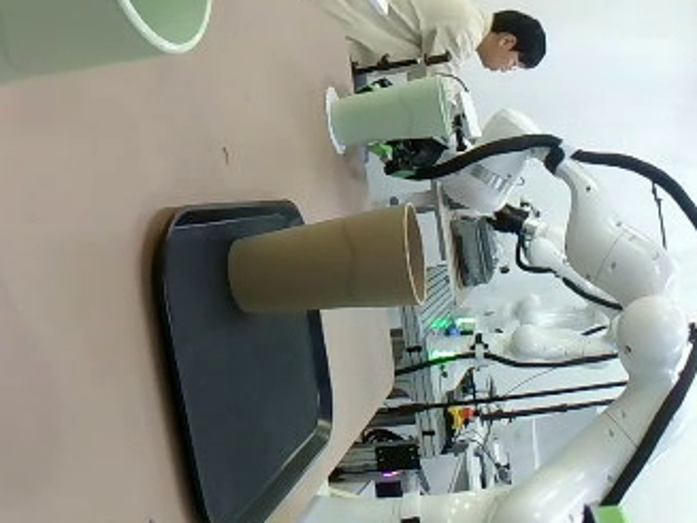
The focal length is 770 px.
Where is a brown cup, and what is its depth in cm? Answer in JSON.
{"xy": [361, 259], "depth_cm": 60.2}
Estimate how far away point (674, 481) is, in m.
3.456
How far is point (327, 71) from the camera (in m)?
1.112
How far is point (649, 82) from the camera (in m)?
3.504
